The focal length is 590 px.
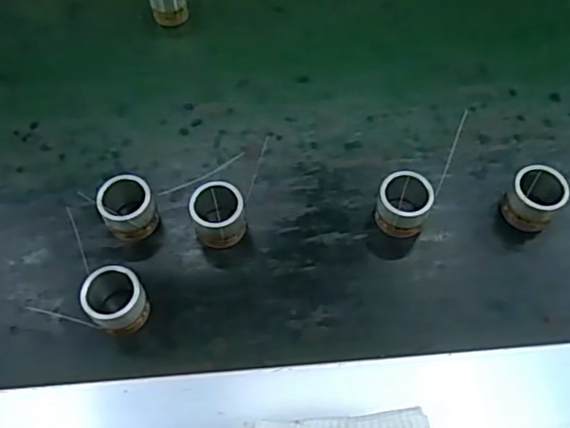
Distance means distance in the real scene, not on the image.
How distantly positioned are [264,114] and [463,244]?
128 millimetres

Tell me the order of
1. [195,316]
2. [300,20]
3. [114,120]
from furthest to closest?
[300,20] → [114,120] → [195,316]

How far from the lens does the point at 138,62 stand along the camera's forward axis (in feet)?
1.16

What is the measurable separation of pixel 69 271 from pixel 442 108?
0.21 metres

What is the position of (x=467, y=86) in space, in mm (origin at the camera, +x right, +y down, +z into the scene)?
(104, -73, 336)

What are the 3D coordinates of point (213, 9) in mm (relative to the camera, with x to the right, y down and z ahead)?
(-45, -129, 371)

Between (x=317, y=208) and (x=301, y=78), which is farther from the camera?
(x=301, y=78)

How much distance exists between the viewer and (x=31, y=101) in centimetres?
33.6

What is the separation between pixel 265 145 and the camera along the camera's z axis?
319 millimetres

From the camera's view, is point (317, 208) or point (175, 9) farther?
point (175, 9)

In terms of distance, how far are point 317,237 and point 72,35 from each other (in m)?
0.20

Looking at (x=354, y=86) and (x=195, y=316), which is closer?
(x=195, y=316)

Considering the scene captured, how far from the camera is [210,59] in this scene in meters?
0.35

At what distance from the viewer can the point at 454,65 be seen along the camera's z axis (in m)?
0.34

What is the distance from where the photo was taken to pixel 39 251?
0.958 ft

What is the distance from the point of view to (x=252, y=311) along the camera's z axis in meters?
0.27

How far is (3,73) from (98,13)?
0.07 meters

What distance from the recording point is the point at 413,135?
1.048 ft

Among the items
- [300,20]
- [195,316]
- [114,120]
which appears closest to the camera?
[195,316]

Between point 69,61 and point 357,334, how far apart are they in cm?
23.4

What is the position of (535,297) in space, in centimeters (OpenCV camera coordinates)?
(11.7, 3.9, 27.5)

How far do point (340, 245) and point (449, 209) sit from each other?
0.06 m

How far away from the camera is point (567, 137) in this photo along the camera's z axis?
31.5 cm
